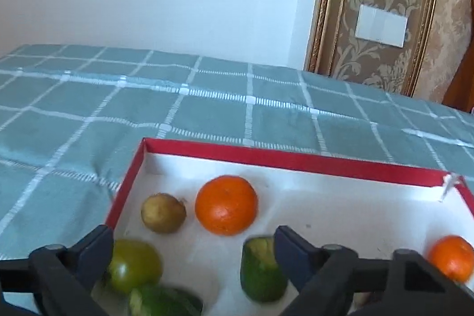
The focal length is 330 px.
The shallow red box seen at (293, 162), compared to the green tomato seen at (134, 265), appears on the right side in the image.
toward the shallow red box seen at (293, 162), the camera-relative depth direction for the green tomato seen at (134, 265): farther
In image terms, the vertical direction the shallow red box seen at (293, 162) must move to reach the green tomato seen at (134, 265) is down.
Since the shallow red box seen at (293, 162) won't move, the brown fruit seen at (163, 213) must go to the right in the image to meet it.
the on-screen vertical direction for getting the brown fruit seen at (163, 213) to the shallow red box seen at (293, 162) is up
